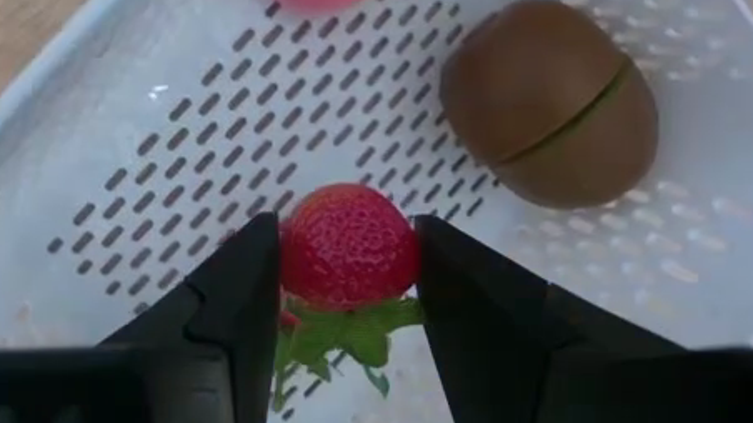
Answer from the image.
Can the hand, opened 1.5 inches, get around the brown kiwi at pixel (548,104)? no
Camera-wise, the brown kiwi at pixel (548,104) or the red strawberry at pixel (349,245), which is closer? the red strawberry
